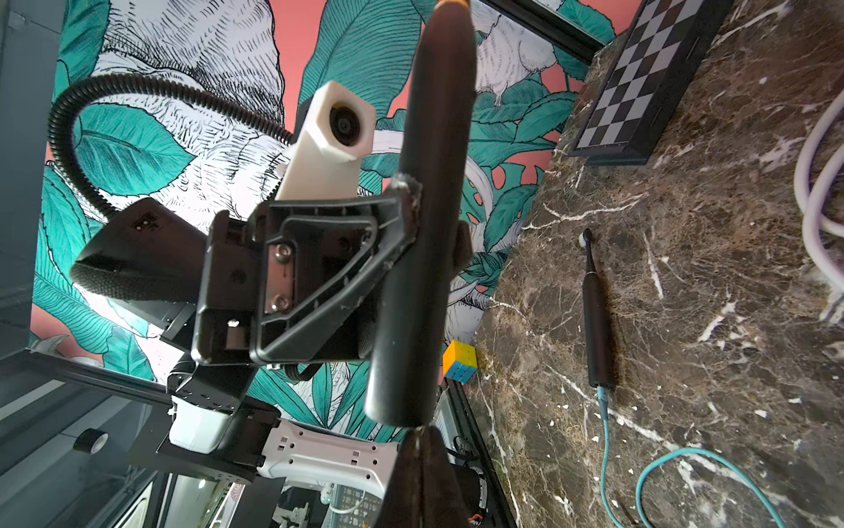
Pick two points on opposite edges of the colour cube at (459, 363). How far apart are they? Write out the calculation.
Physical span ≈ 7.6 cm
Endpoints: (454, 379), (466, 344)
Apparent span = √((466 − 454)² + (379 − 344)²) = 37 px
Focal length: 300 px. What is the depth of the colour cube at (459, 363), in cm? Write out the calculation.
Depth = focal length × physical span / apparent span = 300 × 7.6 / 37 = 61.6 cm
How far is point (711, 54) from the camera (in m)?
0.34
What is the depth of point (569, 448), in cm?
35.2
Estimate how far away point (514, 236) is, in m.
0.71
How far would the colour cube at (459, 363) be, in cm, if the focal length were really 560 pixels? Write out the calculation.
Depth = focal length × physical span / apparent span = 560 × 7.6 / 37 = 115.0 cm
